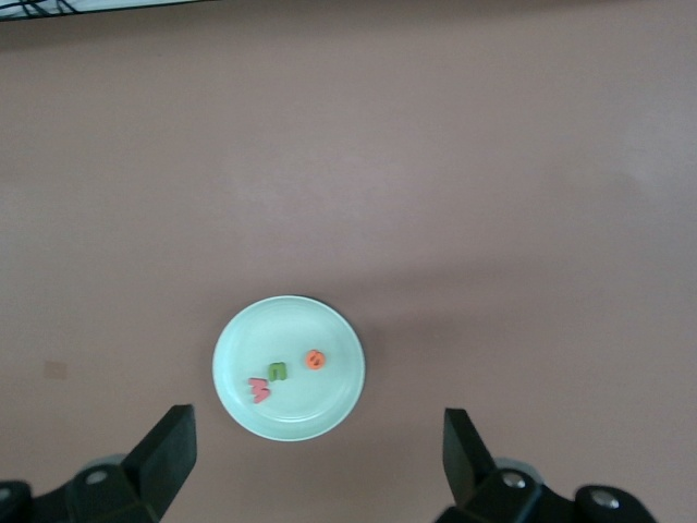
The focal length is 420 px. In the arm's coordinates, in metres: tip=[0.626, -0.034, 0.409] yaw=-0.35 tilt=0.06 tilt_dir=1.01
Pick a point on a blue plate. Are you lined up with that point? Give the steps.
Blue plate: at (289, 362)
Going straight down, the gripper lands at: (336, 290)
Offset right in the image ≈ -0.067 m
Offset up in the image ≈ -0.098 m
Image right, in the arm's axes = (cos(yaw), sin(yaw)) = (cos(-0.35), sin(-0.35)) = (0.939, -0.343)
Image up, in the arm's axes = (-sin(yaw), cos(yaw)) = (0.343, 0.939)
Move = offset right * image right + offset up * image up = -0.067 * (0.939, -0.343) + (-0.098) * (0.343, 0.939) = (-0.097, -0.069) m
New position = tip + move = (0.626, -0.034) + (-0.097, -0.069) = (0.529, -0.103) m
Distance to move = sqrt((-0.097)^2 + (-0.069)^2) = 0.119 m
Lined up (within 0.02 m)? 0.119 >= 0.02, so no
